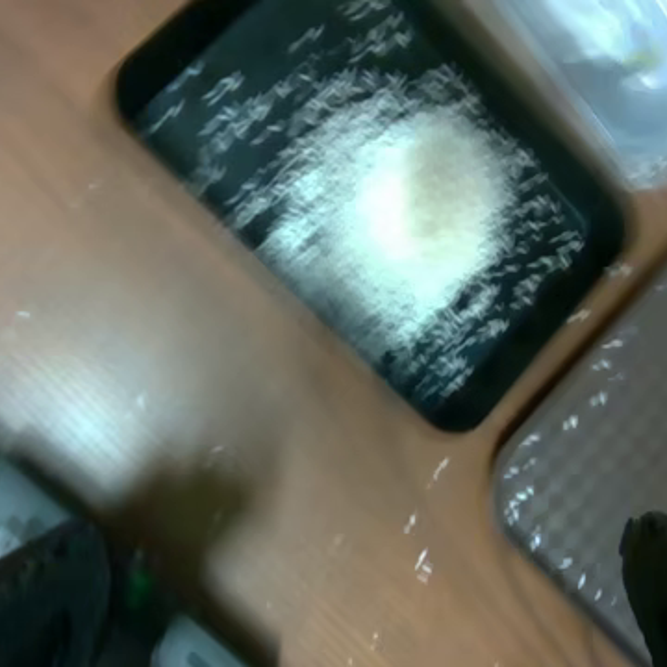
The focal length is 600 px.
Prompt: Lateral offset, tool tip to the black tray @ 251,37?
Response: Left: 6.3 cm.

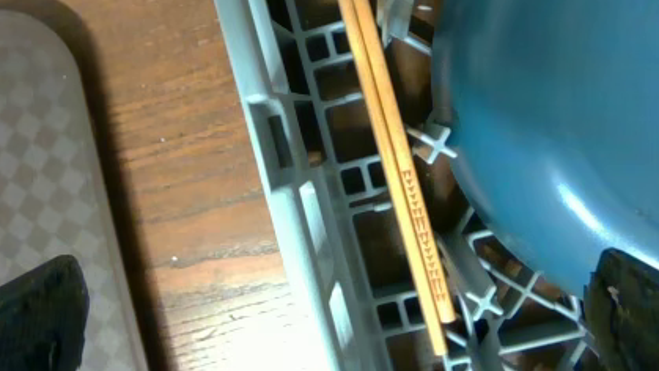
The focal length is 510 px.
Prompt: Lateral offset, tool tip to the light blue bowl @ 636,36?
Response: Right: 9.4 cm.

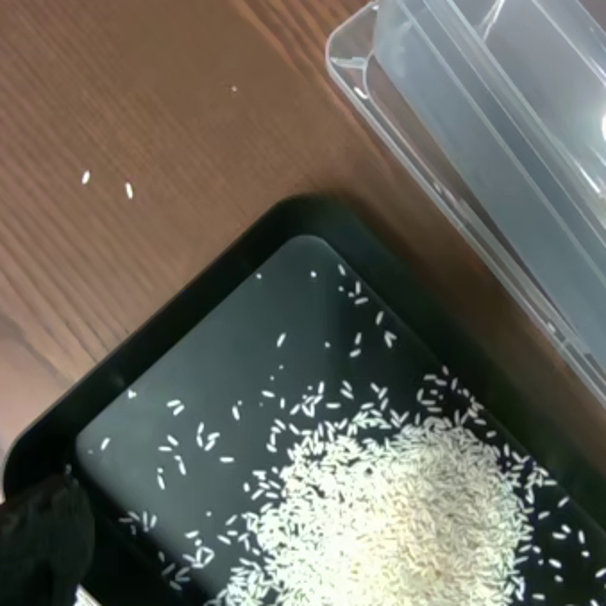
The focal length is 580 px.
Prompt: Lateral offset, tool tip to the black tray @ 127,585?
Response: Left: 10.4 cm.

